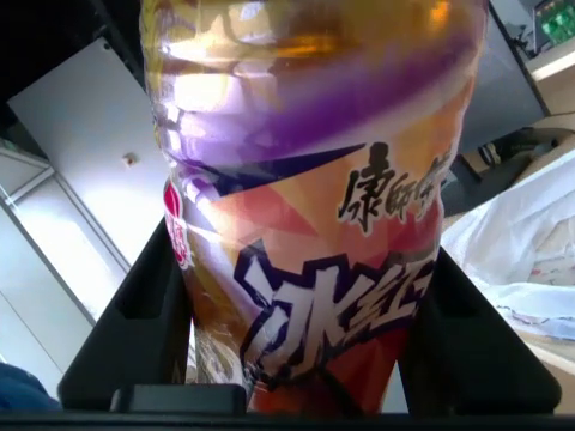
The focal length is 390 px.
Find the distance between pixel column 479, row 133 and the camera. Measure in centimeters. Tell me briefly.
The z-distance from the camera to pixel column 479, row 133 is 70.8 centimeters.
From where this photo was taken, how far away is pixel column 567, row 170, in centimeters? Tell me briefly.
The distance from the camera to pixel column 567, row 170 is 45.7 centimeters.
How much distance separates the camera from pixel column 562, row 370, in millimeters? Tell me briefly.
The range from the camera to pixel column 562, row 370 is 327 millimeters.
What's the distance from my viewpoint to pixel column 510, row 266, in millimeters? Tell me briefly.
The camera sees pixel column 510, row 266 at a depth of 466 millimeters.
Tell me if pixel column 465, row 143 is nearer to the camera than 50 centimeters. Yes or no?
No.
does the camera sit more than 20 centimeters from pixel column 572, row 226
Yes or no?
Yes.
